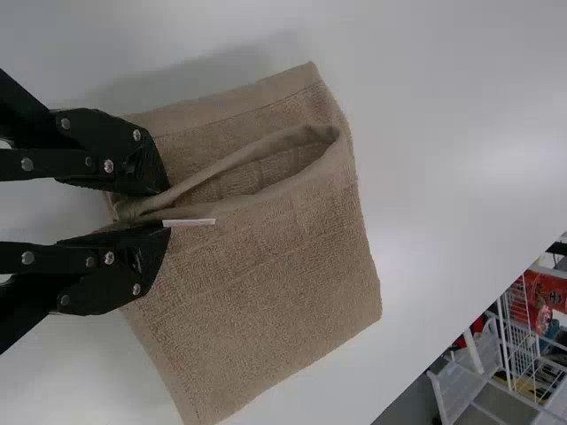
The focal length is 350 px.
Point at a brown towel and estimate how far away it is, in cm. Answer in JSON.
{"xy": [259, 292], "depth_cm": 23.8}
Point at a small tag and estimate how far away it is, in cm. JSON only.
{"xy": [201, 221], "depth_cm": 20.7}
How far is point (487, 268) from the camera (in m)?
0.467
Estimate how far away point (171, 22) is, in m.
0.236
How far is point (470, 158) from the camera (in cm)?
42.3
